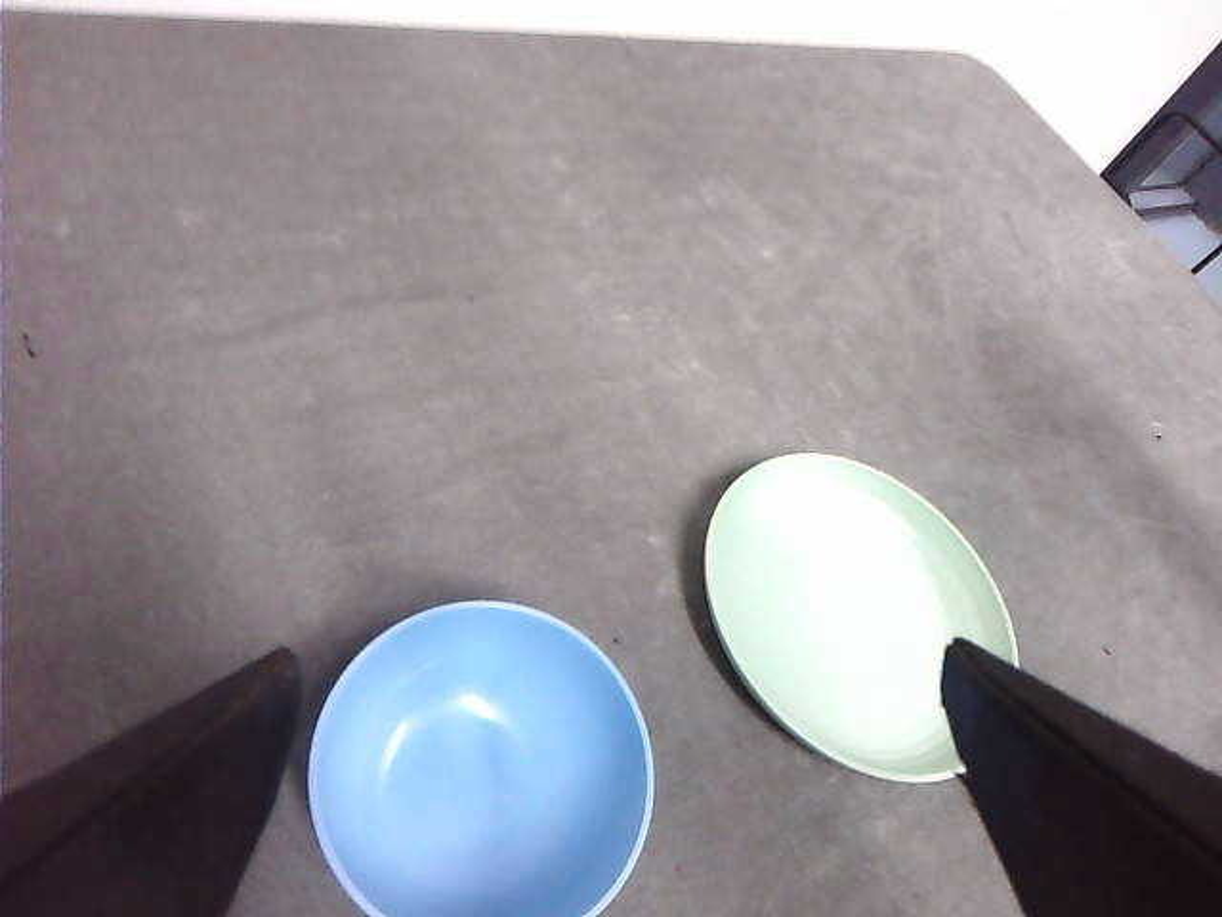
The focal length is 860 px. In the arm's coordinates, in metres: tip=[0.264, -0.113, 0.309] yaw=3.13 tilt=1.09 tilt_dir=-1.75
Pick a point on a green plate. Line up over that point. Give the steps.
Green plate: at (842, 581)
Going straight down, the gripper lands: below the picture
Error right in the picture ≈ 0.225 m
Error up in the picture ≈ 0.225 m
Picture right, in the arm's axes = (cos(yaw), sin(yaw)) = (cos(3.13), sin(3.13)) = (-1.000, 0.012)
Picture up, in the arm's axes = (-sin(yaw), cos(yaw)) = (-0.012, -1.000)
Move = error right · picture right + error up · picture up = 0.225 · (-1.000, 0.012) + 0.225 · (-0.012, -1.000) = (-0.228, -0.222) m
Target = tip + move = (0.264, -0.113) + (-0.228, -0.222) = (0.036, -0.335) m
Distance to move = √((-0.228)² + (-0.222)²) = 0.318 m
Lined up before moving (within 0.02 m)? 0.318 ≥ 0.02, so no
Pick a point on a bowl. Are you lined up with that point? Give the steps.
Bowl: at (482, 759)
Going straight down, the gripper lands: below the picture
Error right in the picture ≈ 0.020 m
Error up in the picture ≈ 0.095 m
Picture right, in the arm's axes = (cos(yaw), sin(yaw)) = (cos(3.13), sin(3.13)) = (-1.000, 0.012)
Picture up, in the arm's axes = (-sin(yaw), cos(yaw)) = (-0.012, -1.000)
Move = error right · picture right + error up · picture up = 0.020 · (-1.000, 0.012) + 0.095 · (-0.012, -1.000) = (-0.021, -0.095) m
Target = tip + move = (0.264, -0.113) + (-0.021, -0.095) = (0.243, -0.208) m
Distance to move = √((-0.021)² + (-0.095)²) = 0.097 m
Lined up (within 0.02 m)? 0.097 ≥ 0.02, so no
